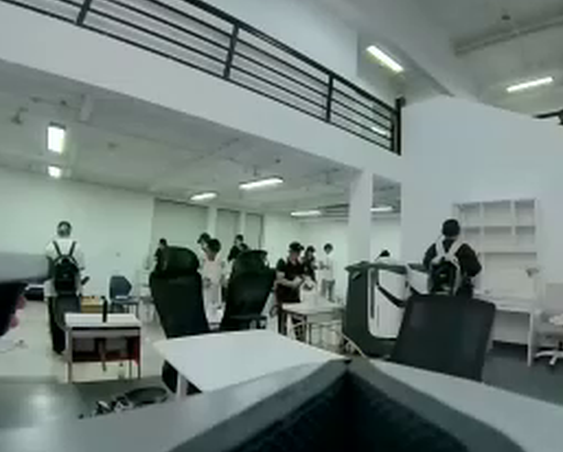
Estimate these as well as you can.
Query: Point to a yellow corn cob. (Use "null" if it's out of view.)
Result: null
Query: Give me the range from the camera to the table at (235,354). (Use "null" if it's out of view.)
Result: Maybe 1.35 metres.
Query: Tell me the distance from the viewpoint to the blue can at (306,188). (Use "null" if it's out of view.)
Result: null
Query: Which one is more in the foreground, the spot at pixel (557,93) or the spot at pixel (189,27)?
Result: The spot at pixel (189,27) sits closer.
